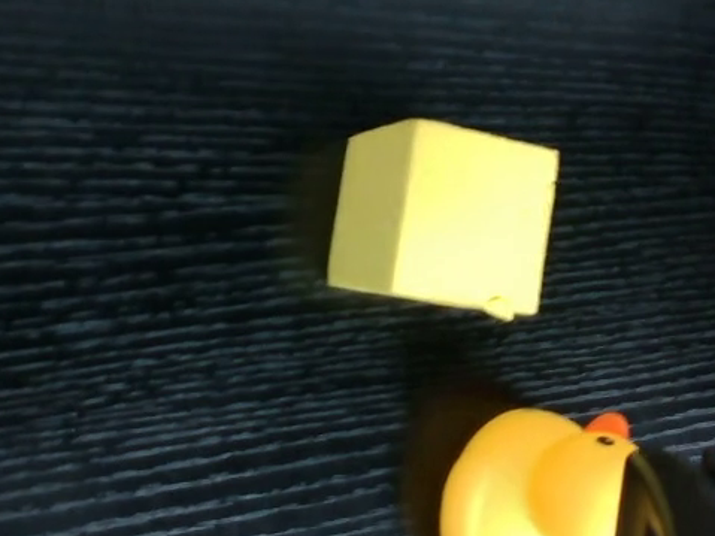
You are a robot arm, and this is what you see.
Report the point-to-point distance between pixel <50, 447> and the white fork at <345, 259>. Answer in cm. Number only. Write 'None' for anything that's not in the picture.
None

Where in the image do you see the yellow cube, and how far from the camera (in cm)? Write 'None' for anything that's not in the picture.
<444, 218>, 19 centimeters

Distance of pixel <638, 241> from the lens (cm)? Number only.
25

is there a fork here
No.

Locate the yellow rubber duck with one point. Write 'None' for anything that's not in the picture.
<526, 532>

